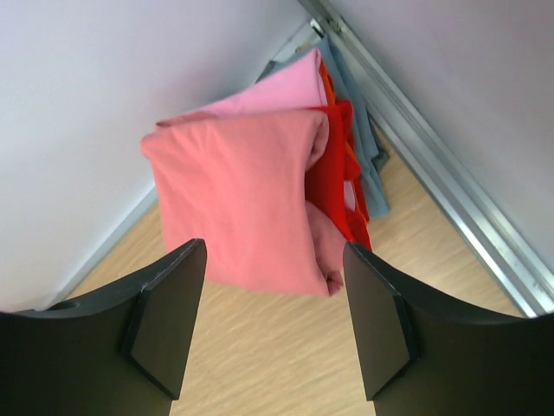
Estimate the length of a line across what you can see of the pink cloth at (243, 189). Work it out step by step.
Actual size ≈ 18.9 cm
Edge pixels: (242, 286), (244, 115)
Size in the image = √((244 − 242)² + (286 − 115)²) = 171 px
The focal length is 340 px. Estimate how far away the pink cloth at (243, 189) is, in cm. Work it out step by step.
Depth = focal length × actual size ÷ size in the image = 340 × 18.9 ÷ 171 = 37.6 cm
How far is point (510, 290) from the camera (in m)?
0.370
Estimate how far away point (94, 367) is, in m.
0.063
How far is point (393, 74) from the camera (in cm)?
41.5
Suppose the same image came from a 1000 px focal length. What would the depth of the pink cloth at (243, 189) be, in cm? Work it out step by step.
Depth = focal length × actual size ÷ size in the image = 1000 × 18.9 ÷ 171 = 110.5 cm
